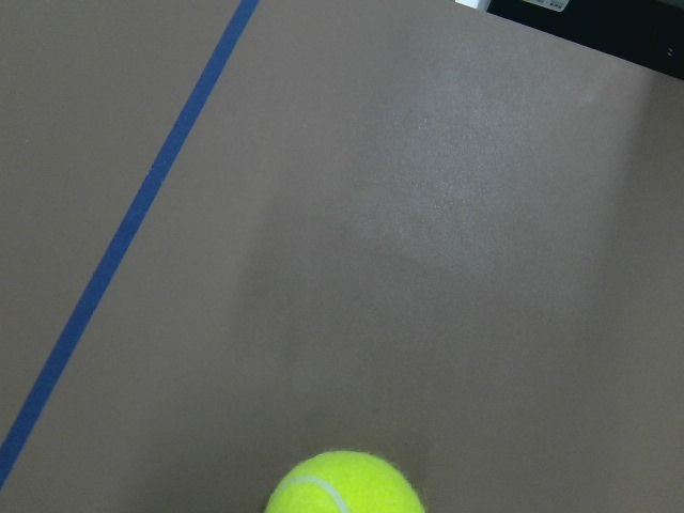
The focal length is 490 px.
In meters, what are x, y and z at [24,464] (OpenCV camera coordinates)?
(-0.150, 0.099, 0.232)

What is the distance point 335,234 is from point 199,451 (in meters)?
0.124

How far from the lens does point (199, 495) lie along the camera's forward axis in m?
0.230

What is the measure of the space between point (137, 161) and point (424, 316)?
0.172 meters

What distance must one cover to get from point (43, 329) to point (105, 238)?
0.054 metres

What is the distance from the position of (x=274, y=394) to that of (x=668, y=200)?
0.754 feet

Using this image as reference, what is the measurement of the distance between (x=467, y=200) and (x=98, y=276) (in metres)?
0.195

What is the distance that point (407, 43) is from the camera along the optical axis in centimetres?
28.0

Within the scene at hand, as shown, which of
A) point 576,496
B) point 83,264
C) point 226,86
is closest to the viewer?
point 576,496

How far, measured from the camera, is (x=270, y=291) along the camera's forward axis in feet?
0.821

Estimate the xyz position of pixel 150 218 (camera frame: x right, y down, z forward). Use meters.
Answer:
(-0.100, -0.019, 0.258)

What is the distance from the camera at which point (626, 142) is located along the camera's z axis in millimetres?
269

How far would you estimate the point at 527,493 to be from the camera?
0.230 metres

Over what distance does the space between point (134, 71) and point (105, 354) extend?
0.155 metres

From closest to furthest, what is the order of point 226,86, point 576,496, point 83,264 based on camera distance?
point 576,496 < point 83,264 < point 226,86

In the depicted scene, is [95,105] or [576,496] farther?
[95,105]

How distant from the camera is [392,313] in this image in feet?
0.814

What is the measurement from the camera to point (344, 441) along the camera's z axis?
235mm

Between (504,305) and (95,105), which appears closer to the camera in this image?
(504,305)

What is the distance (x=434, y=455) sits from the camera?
233mm

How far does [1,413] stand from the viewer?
236 millimetres

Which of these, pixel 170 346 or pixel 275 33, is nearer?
pixel 170 346

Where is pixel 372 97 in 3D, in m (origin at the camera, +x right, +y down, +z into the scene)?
(0.017, -0.087, 0.273)
